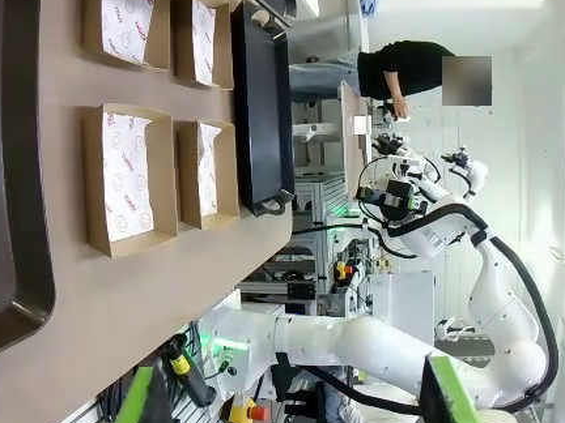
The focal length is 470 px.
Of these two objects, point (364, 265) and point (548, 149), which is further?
point (548, 149)

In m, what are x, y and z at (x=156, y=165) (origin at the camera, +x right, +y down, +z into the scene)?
(-0.146, -0.054, 0.533)

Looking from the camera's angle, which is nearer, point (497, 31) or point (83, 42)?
point (83, 42)

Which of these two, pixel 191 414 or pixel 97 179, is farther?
pixel 191 414

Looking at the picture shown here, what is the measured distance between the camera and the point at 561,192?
377.0cm

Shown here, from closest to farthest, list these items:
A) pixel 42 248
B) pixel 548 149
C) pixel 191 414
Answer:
1. pixel 42 248
2. pixel 191 414
3. pixel 548 149

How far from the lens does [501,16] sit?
3.897 metres

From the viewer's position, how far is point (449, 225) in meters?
0.943

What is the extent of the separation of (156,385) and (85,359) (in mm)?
336

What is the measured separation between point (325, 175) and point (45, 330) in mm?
2541

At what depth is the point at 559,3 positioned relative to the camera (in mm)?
3334

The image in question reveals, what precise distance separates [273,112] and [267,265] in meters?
1.597

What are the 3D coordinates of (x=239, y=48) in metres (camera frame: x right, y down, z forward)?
(-0.074, -0.282, 0.786)

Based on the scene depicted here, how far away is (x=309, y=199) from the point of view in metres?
2.532

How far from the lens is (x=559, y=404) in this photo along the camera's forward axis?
12.188 feet

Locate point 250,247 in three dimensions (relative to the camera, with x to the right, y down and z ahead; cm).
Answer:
(-5.8, 6.5, 85.2)

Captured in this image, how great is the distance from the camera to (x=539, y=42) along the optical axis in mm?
3953

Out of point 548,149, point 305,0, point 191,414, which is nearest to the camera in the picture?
point 191,414

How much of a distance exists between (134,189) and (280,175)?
0.553 metres

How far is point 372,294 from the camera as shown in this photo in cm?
260.8

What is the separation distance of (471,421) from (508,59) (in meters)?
5.179

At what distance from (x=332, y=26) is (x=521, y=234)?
2970mm

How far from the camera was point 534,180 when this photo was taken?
4.392 m
